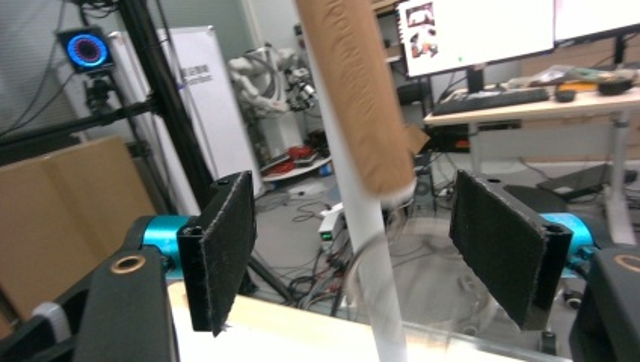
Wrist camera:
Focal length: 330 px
the spot at x=38, y=76 vs the spot at x=267, y=130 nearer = The spot at x=38, y=76.
nearer to lens (the spot at x=541, y=148 / the spot at x=323, y=153) = The spot at x=541, y=148.
the spot at x=209, y=340 distance from lens = 0.5m.
the spot at x=156, y=55 observed depth = 1.2m.
